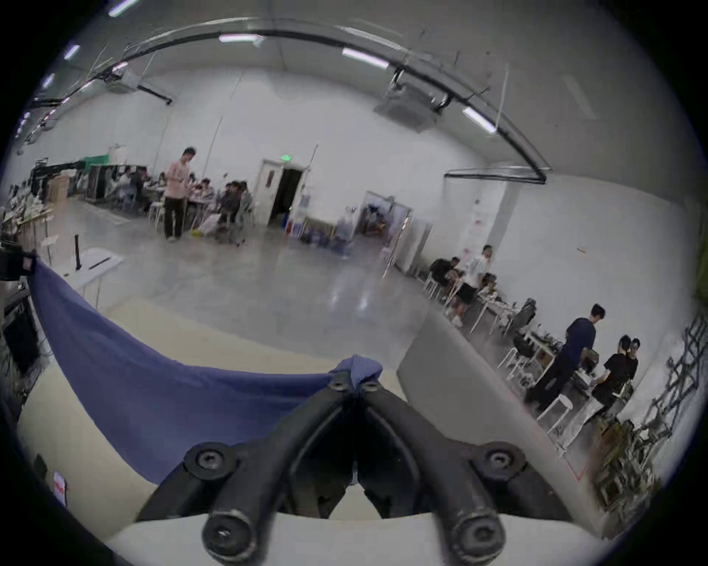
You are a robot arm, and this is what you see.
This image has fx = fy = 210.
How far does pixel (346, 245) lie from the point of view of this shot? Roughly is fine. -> 233 in
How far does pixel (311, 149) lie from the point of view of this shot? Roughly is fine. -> 215 in
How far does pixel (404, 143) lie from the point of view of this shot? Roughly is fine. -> 227 in
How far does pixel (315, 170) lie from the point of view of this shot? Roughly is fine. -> 226 in
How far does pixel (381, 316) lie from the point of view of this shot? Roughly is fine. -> 129 in
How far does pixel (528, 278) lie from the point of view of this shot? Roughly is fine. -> 198 in
